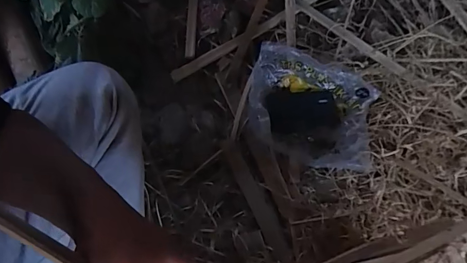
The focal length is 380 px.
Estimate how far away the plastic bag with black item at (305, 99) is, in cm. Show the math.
Opposite edges: (248, 93), (369, 136)
Physical span ≈ 26.5 cm
Apparent span = sqrt((369 - 248)^2 + (136 - 93)^2) = 128 px
Distance = focal length * physical span / apparent span = 380 * 26.5 / 128 = 78.7 cm
